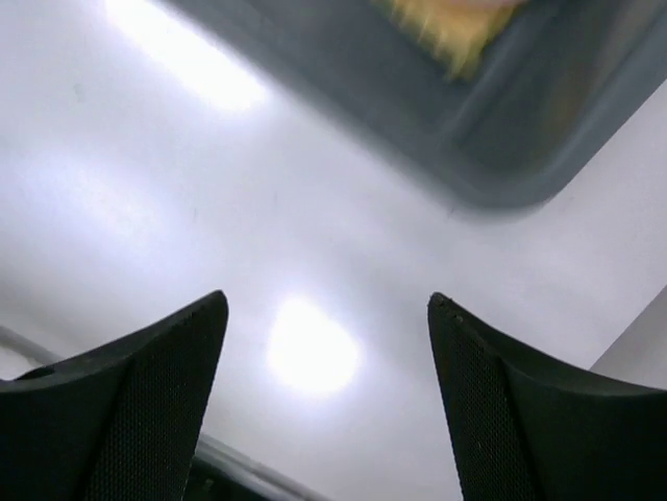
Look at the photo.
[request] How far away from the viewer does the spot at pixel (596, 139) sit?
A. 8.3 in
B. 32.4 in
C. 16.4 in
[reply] A
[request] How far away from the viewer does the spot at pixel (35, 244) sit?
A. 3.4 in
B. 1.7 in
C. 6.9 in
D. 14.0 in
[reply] D
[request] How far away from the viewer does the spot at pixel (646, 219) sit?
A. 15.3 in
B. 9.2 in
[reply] A
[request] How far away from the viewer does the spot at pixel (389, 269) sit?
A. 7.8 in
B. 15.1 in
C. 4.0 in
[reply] B
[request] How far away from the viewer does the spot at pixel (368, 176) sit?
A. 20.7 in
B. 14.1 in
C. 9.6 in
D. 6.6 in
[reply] B
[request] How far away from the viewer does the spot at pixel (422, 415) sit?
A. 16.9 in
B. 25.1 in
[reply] A
